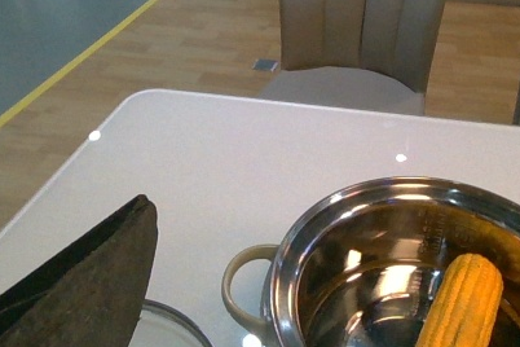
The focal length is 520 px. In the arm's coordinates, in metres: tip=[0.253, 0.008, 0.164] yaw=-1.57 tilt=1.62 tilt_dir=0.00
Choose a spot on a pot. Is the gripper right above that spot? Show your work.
Pot: at (294, 245)
Spot straight below the gripper: below the picture
Error right in the picture ≈ -0.020 m
Error up in the picture ≈ 0.219 m
Picture right, in the arm's axes = (cos(yaw), sin(yaw)) = (cos(-1.57), sin(-1.57)) = (0.001, -1.000)
Picture up, in the arm's axes = (-sin(yaw), cos(yaw)) = (1.000, 0.001)
Move = error right × picture right + error up × picture up = -0.020 × (0.001, -1.000) + 0.219 × (1.000, 0.001) = (0.219, 0.020) m
Goal = tip + move = (0.253, 0.008) + (0.219, 0.020) = (0.472, 0.028) m
Distance to move = √(0.219² + 0.020²) = 0.220 m
Lined up (within 0.02 m)? 0.220 ≥ 0.02, so no
